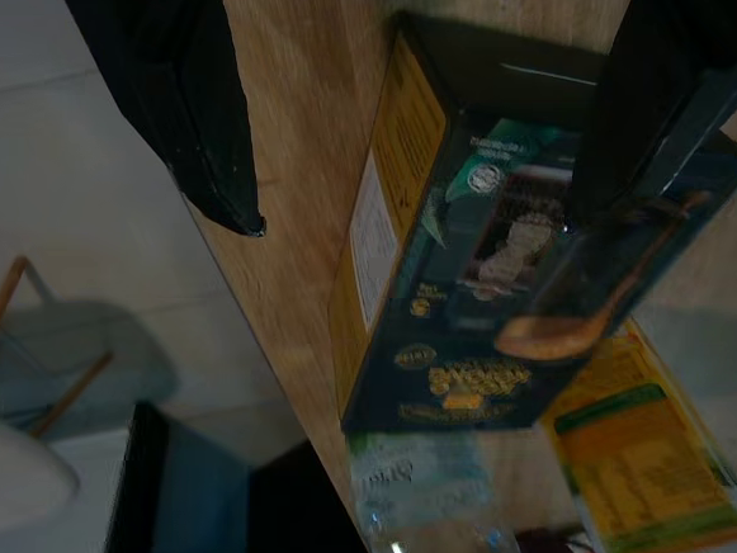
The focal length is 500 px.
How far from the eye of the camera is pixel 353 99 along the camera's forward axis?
0.645 ft

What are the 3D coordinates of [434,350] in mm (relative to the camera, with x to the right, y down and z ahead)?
(27, 31, 207)

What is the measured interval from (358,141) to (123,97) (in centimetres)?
14.8

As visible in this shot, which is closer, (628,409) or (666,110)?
(666,110)

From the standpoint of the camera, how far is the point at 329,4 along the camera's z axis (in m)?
0.171

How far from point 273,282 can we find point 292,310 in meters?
0.025

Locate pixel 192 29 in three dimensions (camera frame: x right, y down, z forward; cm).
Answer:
(-2.4, -3.4, 6.9)

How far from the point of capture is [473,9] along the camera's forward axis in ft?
0.576

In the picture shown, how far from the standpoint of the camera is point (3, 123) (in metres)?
0.838

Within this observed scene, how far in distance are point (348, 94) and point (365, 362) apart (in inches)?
4.23

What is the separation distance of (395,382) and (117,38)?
0.601 feet

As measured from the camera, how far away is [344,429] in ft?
0.822

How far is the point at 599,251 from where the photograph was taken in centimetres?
17.4

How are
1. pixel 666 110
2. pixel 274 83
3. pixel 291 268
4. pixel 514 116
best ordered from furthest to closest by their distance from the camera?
pixel 291 268 → pixel 274 83 → pixel 514 116 → pixel 666 110

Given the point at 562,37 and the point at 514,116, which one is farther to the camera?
the point at 562,37

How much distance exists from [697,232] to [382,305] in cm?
11.3

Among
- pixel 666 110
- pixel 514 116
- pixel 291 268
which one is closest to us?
pixel 666 110

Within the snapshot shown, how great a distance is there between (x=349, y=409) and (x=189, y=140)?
0.184m

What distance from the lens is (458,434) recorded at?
0.862 ft

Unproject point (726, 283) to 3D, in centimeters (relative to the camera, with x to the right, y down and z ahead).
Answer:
(23.5, 0.5, 32.8)

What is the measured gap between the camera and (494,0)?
6.88 inches

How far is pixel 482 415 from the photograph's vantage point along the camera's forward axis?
249 mm

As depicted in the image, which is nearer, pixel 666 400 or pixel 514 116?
pixel 514 116
